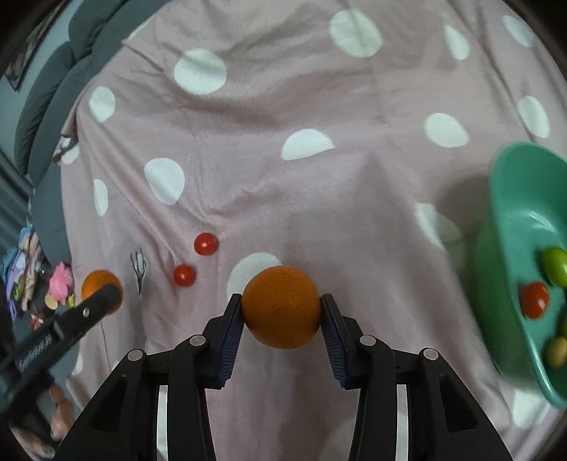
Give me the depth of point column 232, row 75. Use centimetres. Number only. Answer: 20.2
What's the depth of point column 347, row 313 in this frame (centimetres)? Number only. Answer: 16.0
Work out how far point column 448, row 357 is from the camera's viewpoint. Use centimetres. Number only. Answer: 9.5
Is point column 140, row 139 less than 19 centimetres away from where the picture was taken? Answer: No
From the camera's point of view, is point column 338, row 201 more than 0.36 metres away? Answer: No
